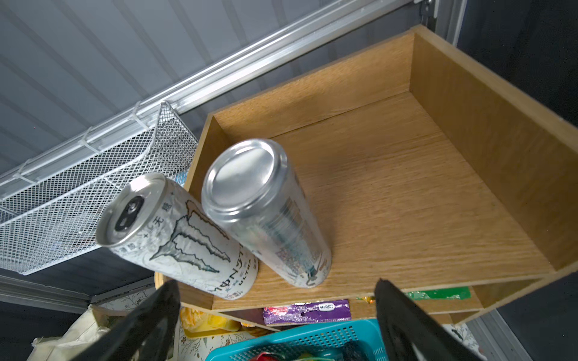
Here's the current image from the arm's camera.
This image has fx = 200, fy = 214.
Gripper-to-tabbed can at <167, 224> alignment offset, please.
Left 0.070m; up 0.001m
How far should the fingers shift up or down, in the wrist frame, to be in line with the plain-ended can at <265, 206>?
Up 0.026m
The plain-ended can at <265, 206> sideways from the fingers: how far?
Left 0.006m
